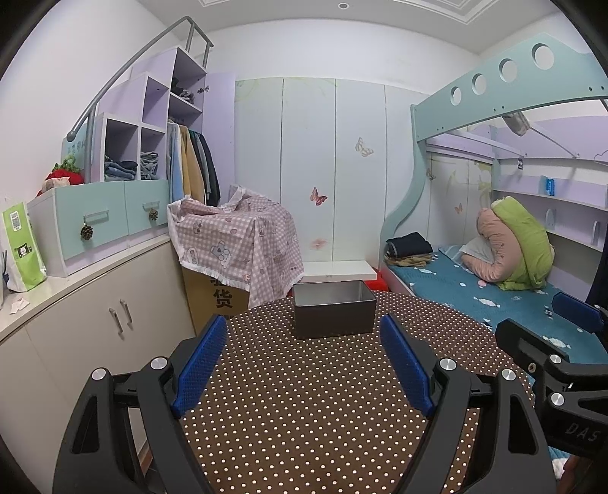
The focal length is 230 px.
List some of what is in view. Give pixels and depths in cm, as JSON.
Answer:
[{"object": "metal tin", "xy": [333, 314], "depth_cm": 39.0}]

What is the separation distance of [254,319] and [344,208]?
56.65 inches

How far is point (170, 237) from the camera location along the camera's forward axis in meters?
1.02

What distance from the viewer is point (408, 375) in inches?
3.08

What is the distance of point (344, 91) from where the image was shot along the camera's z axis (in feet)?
4.89

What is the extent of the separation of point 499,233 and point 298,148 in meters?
1.55

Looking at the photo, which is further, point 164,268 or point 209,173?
point 209,173

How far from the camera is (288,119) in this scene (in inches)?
61.52

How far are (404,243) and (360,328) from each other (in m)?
1.35

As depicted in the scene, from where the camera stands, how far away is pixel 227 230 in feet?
3.31

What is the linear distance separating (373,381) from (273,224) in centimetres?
108.6

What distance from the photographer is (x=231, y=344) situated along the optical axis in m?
0.38

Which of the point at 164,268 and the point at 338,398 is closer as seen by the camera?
the point at 338,398

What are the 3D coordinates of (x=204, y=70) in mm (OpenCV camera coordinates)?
(-773, -1418, 1260)

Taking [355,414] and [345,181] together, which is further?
[345,181]

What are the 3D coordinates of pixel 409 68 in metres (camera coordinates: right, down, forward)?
(0.892, -1.595, 1.391)

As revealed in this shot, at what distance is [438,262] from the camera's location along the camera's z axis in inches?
63.09

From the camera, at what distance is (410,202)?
1.70 m
